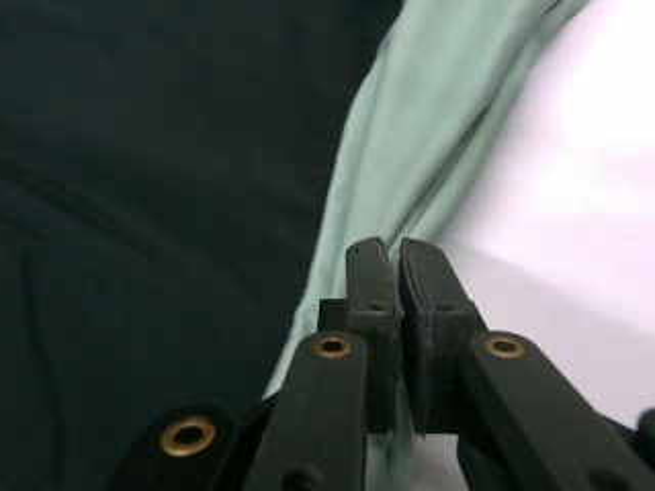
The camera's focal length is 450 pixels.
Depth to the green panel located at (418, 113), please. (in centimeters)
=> 13.9 centimeters
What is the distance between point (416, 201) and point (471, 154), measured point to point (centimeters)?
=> 2.5 centimeters
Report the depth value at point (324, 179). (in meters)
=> 0.154 meters
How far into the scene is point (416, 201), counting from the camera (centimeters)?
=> 12.9 centimeters
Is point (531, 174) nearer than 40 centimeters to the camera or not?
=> yes
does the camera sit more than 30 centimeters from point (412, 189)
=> no
